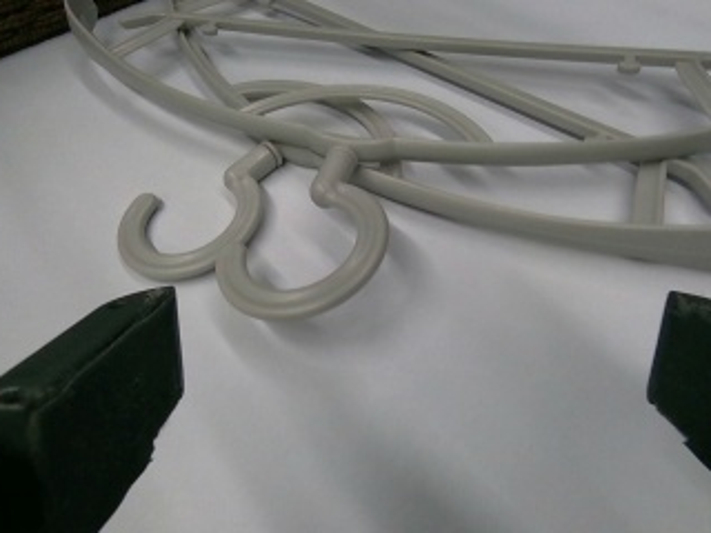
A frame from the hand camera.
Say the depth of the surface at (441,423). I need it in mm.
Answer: 155 mm
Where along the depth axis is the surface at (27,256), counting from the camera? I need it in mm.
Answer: 216 mm
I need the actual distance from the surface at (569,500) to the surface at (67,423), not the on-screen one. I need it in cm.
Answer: 13.6 cm
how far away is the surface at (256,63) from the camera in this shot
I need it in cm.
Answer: 29.3 cm
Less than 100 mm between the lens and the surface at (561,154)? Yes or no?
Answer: no
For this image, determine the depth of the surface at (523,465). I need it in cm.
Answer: 14.5 cm
